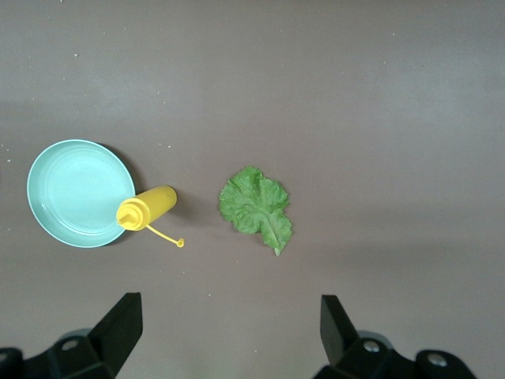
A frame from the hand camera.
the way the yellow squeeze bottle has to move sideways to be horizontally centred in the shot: right.
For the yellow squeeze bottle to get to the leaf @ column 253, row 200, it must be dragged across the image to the right.
